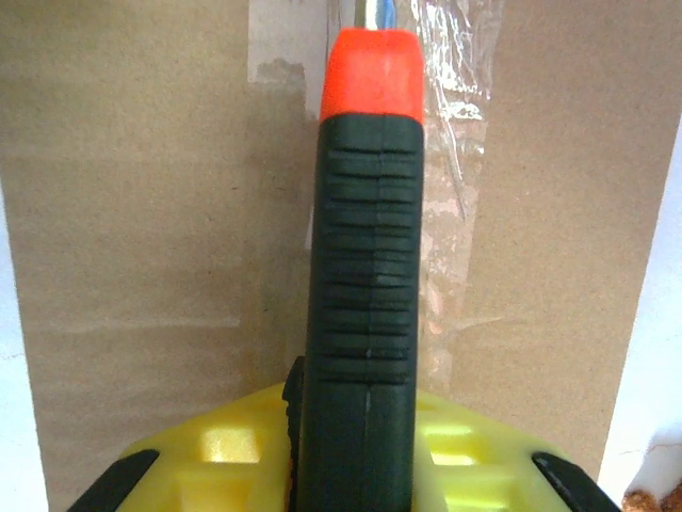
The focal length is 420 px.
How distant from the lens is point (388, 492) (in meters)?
0.053

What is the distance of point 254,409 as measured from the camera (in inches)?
3.02

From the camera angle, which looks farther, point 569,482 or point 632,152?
point 632,152

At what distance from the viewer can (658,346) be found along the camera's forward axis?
30.3 cm

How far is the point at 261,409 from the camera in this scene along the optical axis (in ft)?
0.253

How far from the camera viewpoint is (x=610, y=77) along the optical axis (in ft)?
0.284

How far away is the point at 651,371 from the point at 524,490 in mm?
332

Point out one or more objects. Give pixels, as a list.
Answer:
- orange collar [368, 69]
- knife [361, 267]

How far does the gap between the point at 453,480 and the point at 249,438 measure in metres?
0.032

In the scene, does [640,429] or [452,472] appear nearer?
[452,472]

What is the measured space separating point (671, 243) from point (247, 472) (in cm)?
33.1

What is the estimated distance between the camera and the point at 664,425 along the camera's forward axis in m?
0.321

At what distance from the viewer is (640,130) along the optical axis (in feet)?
0.298

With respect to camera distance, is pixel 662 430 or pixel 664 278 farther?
pixel 662 430

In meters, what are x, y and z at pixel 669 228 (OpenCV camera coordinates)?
(0.224, -0.018, 0.280)

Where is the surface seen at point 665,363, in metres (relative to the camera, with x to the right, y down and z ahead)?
(0.242, 0.079, 0.307)

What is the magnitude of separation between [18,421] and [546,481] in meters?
0.304

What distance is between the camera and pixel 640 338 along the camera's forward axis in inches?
11.77
